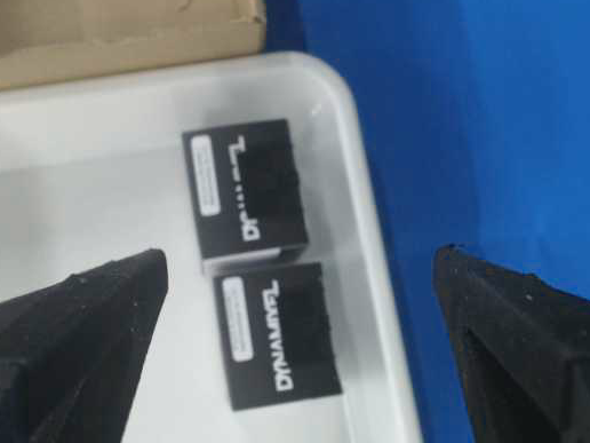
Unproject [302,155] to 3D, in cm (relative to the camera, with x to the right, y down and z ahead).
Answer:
(0.4, -3.3, 37.4)

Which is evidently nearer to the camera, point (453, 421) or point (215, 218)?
point (215, 218)

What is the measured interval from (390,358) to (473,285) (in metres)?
0.200

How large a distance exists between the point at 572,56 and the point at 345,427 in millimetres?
230

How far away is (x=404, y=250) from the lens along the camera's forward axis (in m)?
0.377

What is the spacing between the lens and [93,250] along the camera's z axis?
0.359m

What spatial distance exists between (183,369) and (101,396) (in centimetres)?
23.3

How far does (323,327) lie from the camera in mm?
310

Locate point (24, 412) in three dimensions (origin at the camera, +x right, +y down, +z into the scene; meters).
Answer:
(-0.033, 0.023, 0.089)

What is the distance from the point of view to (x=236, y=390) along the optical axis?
301mm

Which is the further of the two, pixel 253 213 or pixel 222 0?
pixel 222 0

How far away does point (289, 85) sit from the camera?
1.140 ft

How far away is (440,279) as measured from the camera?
15.0cm

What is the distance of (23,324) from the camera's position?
0.335ft

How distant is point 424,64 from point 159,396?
21.7 cm

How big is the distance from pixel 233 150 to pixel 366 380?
12.4 centimetres

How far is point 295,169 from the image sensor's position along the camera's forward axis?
0.322m

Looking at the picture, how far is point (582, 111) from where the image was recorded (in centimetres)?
40.0

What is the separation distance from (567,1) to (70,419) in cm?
37.5

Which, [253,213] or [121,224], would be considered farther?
[121,224]

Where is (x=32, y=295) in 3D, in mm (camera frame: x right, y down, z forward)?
(-41, 12, 116)
